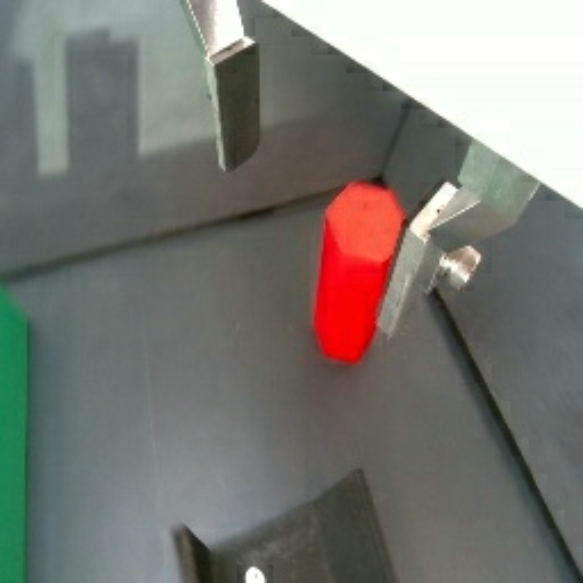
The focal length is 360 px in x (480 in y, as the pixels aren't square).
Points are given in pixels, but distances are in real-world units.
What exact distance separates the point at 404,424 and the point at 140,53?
31.5cm

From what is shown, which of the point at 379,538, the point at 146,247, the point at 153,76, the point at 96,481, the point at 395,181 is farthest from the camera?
the point at 395,181

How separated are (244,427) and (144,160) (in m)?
0.197

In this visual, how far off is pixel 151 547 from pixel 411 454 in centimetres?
18.4

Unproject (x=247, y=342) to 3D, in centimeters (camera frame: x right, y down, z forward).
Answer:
(-3.1, 3.0, 29.5)

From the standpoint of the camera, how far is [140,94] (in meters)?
0.308

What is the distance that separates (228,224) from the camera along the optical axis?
0.350m

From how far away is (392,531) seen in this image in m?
0.236

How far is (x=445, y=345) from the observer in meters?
0.297

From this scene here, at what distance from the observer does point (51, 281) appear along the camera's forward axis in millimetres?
317

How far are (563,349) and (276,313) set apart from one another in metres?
0.210

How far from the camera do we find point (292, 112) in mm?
339

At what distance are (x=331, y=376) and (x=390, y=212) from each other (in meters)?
0.111

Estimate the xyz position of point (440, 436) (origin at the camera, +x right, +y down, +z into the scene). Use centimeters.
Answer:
(11.6, 7.9, 26.4)

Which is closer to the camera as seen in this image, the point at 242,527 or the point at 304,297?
the point at 242,527

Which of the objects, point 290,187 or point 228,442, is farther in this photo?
point 290,187

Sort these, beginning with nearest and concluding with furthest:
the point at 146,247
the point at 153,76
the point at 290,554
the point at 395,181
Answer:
the point at 290,554 → the point at 153,76 → the point at 146,247 → the point at 395,181

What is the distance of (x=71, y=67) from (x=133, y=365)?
193 mm

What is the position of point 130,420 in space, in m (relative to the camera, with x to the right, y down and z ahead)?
(-0.115, 0.071, 0.265)

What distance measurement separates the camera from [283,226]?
1.151ft

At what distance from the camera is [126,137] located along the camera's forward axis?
0.311 meters

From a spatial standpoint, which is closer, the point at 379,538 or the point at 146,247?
the point at 379,538

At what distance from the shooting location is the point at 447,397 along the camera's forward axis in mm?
277
